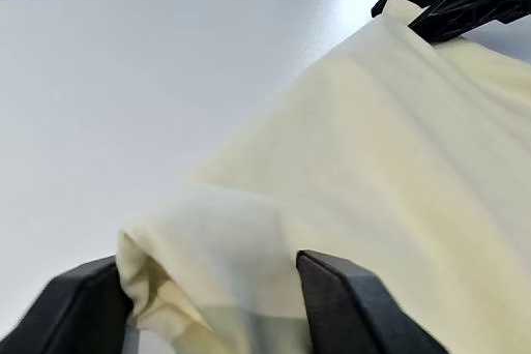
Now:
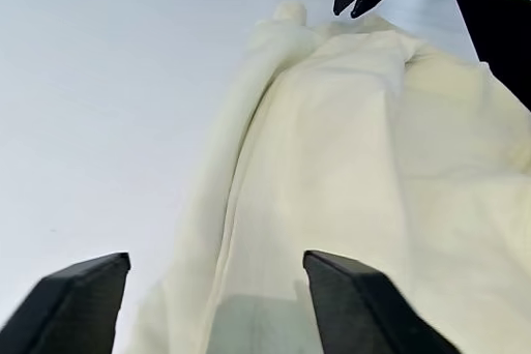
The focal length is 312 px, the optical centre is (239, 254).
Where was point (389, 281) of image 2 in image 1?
on the gripper
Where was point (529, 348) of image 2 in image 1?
out of view
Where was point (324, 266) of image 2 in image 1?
on the gripper
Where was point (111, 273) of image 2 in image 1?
on the gripper
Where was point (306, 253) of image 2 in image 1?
on the gripper
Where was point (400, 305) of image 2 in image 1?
on the gripper
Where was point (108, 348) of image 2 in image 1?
on the gripper
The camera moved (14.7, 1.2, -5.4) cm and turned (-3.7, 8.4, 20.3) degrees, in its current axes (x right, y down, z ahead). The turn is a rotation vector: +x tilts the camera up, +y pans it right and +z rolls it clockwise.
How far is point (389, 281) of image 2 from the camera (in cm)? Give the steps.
Match in image 1: it moves with the camera, so can't triangulate
Depth ≈ 7.0 cm
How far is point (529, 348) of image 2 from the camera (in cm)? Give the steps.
Match in image 1: out of view, so can't triangulate
Depth ≈ 13.8 cm
